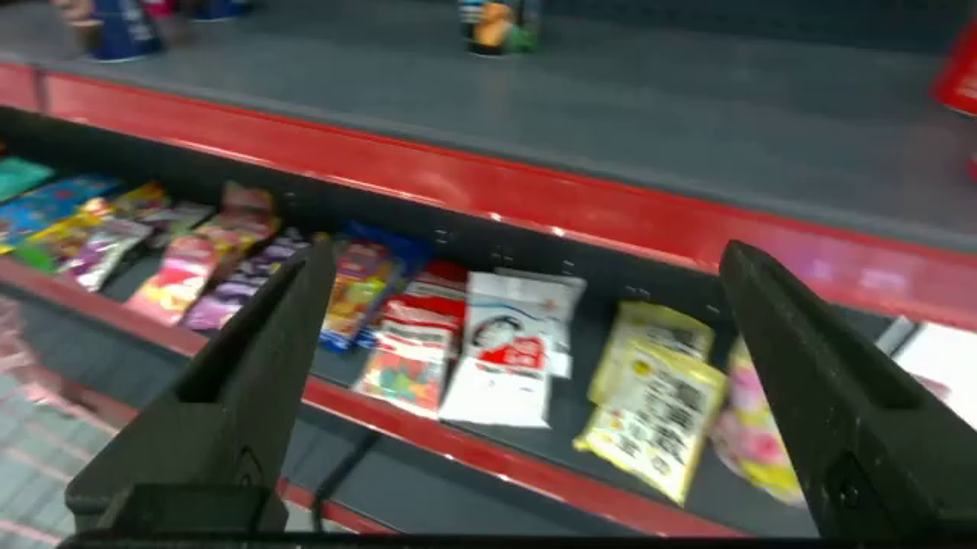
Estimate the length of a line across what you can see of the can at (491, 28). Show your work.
True size ≈ 6.9 cm
Opposite edges: (461, 28), (538, 28)
Size in pixels = 538 - 461 = 77 px
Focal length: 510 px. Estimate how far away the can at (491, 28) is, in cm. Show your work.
Depth = focal length * true size / size in pixels = 510 * 6.9 / 77 = 45.7 cm
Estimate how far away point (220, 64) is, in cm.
46.4
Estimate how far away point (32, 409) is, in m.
1.221
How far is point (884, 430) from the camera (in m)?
0.073
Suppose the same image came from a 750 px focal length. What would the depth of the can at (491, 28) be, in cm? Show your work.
Depth = focal length * true size / size in pixels = 750 * 6.9 / 77 = 67.2 cm
